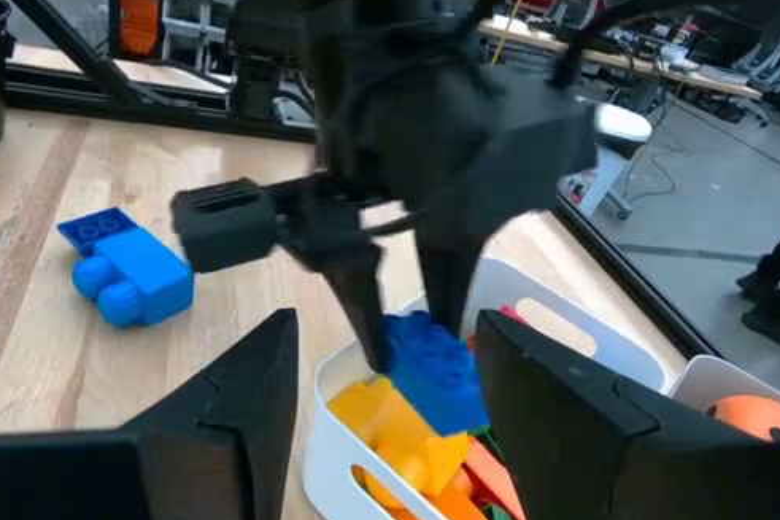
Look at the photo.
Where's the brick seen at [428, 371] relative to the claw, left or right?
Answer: right
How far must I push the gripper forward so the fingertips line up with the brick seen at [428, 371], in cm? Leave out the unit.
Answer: 9.0
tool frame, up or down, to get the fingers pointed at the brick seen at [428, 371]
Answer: down
